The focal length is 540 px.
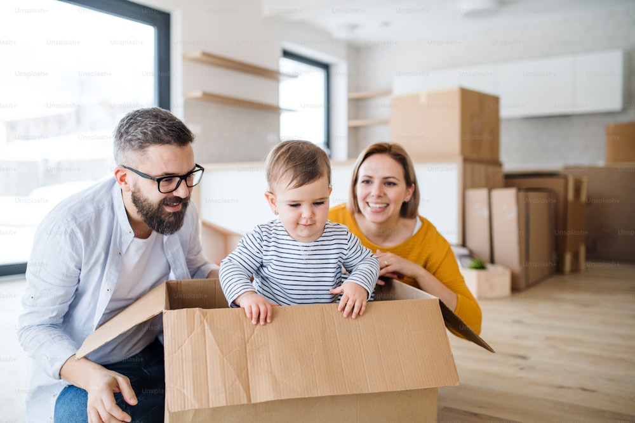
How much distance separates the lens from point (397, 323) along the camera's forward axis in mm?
1019

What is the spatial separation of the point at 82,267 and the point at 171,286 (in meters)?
0.21

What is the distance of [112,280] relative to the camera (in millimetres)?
1288

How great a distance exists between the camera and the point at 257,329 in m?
0.96

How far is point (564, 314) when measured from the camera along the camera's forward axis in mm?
2941

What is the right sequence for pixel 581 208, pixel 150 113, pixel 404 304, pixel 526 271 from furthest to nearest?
pixel 581 208
pixel 526 271
pixel 150 113
pixel 404 304

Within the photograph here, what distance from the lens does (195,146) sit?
15.8 ft

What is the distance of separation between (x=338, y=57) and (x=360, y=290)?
6.31 metres

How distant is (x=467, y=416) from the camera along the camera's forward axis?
5.52 ft

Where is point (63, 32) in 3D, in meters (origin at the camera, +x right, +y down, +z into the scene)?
(-1.97, -1.38, 4.15)

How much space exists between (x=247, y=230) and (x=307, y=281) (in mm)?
3151

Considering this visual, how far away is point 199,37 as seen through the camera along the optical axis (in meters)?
4.84

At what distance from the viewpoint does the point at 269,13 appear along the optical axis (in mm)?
5480

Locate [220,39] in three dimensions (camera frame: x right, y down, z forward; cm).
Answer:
(-92, -162, 504)

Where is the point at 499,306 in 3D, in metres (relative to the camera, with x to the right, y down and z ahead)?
(1.06, 0.56, 3.13)

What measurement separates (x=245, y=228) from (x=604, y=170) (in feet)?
10.5

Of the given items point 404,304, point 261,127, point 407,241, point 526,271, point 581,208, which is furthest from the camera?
point 261,127

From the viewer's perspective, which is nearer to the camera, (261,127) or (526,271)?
(526,271)

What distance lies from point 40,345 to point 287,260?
1.87ft

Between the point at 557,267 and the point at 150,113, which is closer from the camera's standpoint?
the point at 150,113

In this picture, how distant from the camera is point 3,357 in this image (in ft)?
7.33

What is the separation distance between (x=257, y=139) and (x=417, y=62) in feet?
8.45

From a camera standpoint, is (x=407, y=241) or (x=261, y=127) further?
(x=261, y=127)
